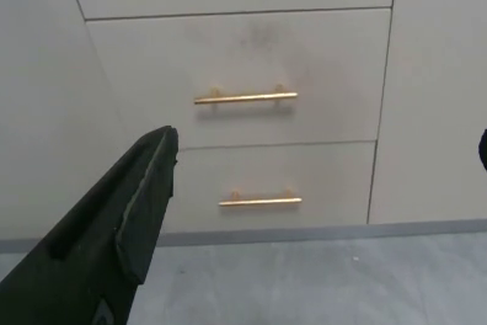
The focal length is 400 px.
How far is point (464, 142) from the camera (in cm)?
69.2
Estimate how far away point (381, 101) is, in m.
0.627
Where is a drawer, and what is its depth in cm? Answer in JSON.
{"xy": [312, 52], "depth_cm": 56.5}
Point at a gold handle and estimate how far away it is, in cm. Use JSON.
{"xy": [214, 99], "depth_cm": 59.7}
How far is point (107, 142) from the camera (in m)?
0.658
